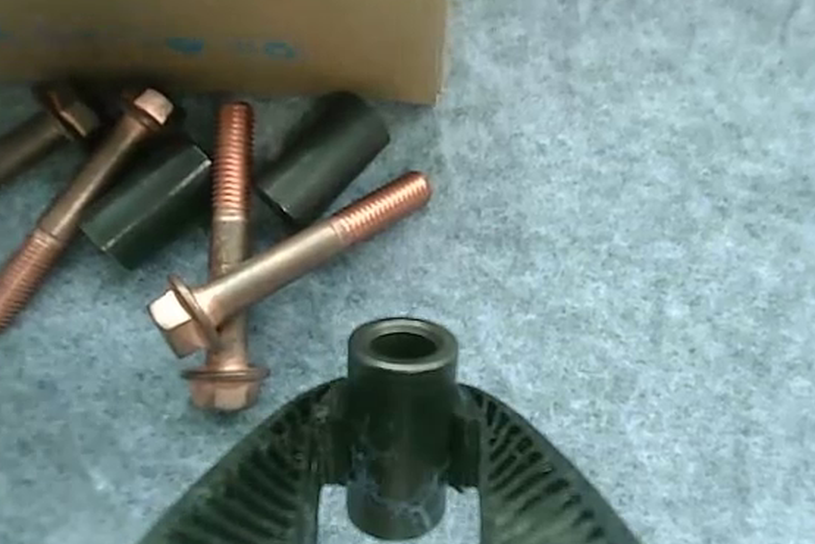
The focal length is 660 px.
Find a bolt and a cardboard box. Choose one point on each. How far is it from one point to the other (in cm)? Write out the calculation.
Bolt: at (187, 315), depth ≈ 14.2 cm
Cardboard box: at (259, 6), depth ≈ 15.0 cm
Offset across the image ≈ 7.0 cm
Depth offset = 15.0 - 14.2 = 0.8 cm
Distance = sqrt(offset across the image^2 + depth offset^2) = sqrt(7.0^2 + 0.8^2) = 7.0 cm
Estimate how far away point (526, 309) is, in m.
0.172
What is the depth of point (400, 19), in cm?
15.5
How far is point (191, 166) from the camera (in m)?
0.165
